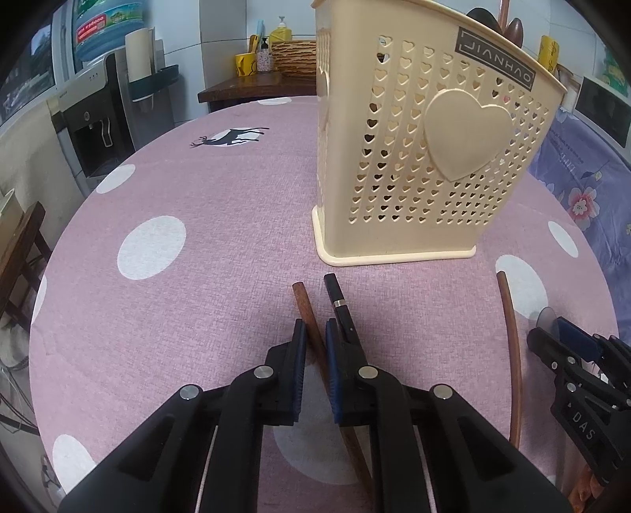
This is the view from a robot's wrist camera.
Of the two, the cream perforated utensil basket @ (426,166) and the black chopstick @ (338,302), the farther is the black chopstick.
Of the two, the brown chopstick @ (305,306) and the spot at (151,104), the farther is the spot at (151,104).
Of the two, the wicker basket @ (294,59) and the spot at (264,253), the farther is the wicker basket @ (294,59).
Of the two, the spot at (336,126) and the spot at (238,356), the farther is the spot at (238,356).
Of the two, the spot at (150,327) and the spot at (324,61), the farther is the spot at (150,327).
The spot at (344,179) appears at a camera distance of 108mm.
The estimated distance from the spot at (324,61) to the cream perforated utensil basket @ (426,166) is 70mm.
The straight-line distance between the black chopstick @ (338,302) and the brown chopstick @ (305,306) is 19mm.
